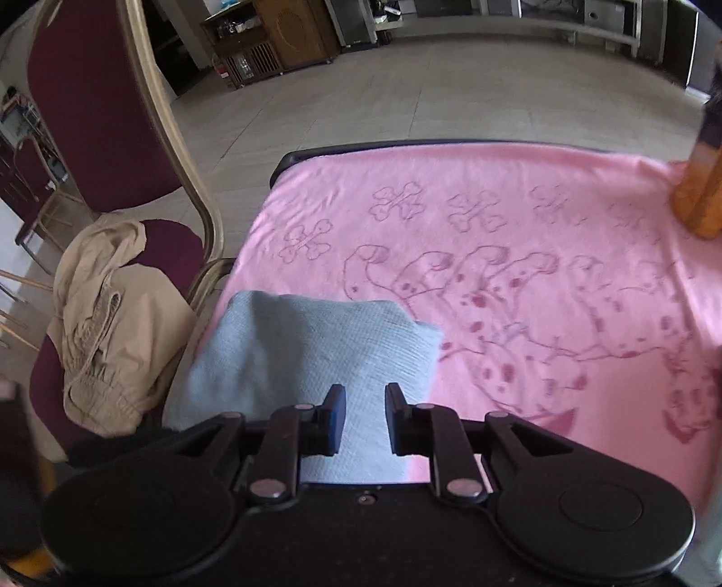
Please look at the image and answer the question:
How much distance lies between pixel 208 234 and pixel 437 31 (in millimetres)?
2017

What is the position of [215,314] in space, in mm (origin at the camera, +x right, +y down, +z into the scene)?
(-185, 3, 375)

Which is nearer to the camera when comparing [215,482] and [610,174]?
[215,482]

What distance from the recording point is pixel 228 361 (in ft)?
0.84

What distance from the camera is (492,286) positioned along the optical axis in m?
0.30

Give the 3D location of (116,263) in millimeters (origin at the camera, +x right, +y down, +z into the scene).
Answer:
(-349, -67, 364)

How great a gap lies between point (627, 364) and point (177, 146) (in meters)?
0.57

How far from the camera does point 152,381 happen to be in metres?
0.31

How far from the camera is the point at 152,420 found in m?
0.31

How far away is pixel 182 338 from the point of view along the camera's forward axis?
0.34 m

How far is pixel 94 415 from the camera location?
271 millimetres

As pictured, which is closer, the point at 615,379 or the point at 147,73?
the point at 615,379

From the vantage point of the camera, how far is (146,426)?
310 mm

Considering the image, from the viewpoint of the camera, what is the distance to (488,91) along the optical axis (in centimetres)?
112.3

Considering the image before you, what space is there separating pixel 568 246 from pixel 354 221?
0.800 ft

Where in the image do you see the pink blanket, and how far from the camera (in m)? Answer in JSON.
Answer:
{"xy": [519, 271], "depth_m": 0.304}

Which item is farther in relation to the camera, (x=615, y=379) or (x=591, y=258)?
(x=591, y=258)

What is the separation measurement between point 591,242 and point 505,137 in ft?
2.83
